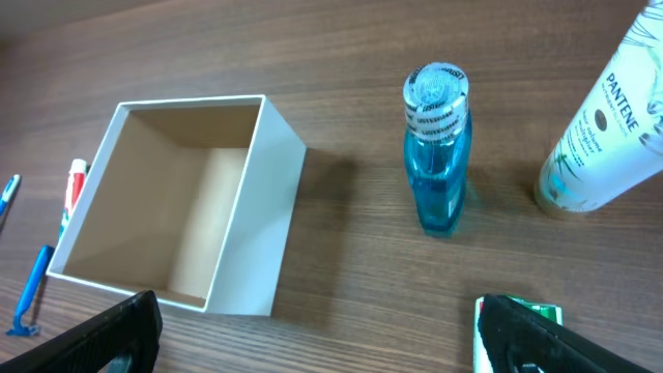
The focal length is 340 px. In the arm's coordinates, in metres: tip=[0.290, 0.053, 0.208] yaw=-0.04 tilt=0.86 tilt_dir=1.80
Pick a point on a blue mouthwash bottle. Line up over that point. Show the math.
Blue mouthwash bottle: pixel (436, 89)
Spot straight below the gripper: (401, 319)
Offset right in the image: about 0.041 m
Offset up in the image: about 0.103 m
Image right, in the arm's axes = (cos(yaw), sin(yaw)) = (cos(-0.04), sin(-0.04)) = (0.999, -0.040)
Image up, in the arm's axes = (-sin(yaw), cos(yaw)) = (0.040, 0.999)
Move = offset right * image right + offset up * image up = 0.041 * (0.999, -0.040) + 0.103 * (0.040, 0.999) = (0.045, 0.101) m
Goal = tip + move = (0.290, 0.053) + (0.045, 0.101) = (0.335, 0.154) m
Length of the move = sqrt(0.045^2 + 0.101^2) = 0.111 m
Lined up already (within 0.02 m)? 0.111 >= 0.02, so no
